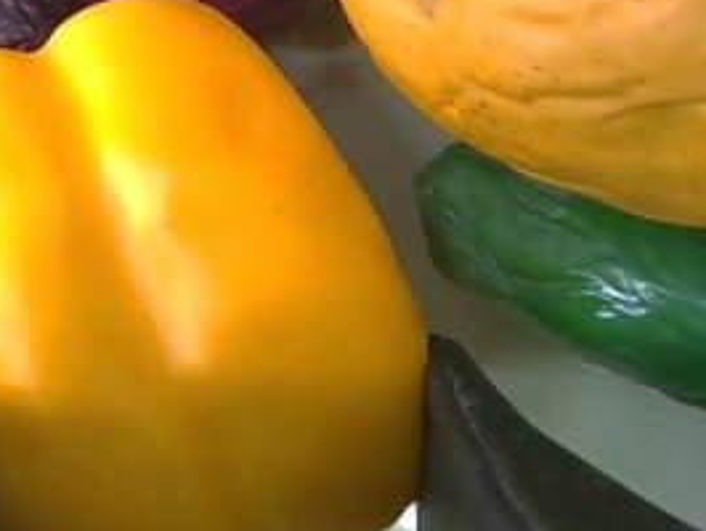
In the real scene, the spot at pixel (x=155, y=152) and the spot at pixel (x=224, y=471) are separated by 0.035 m, point to point.
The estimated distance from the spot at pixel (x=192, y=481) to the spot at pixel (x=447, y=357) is 0.034 m.
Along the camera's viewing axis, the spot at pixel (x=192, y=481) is 0.108 m out.
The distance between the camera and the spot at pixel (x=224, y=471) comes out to 0.109 m.
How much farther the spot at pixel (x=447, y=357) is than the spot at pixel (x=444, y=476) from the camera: 0.030 m.
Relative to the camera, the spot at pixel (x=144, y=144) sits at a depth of 0.113 m.
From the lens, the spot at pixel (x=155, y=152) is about 0.113 m away.
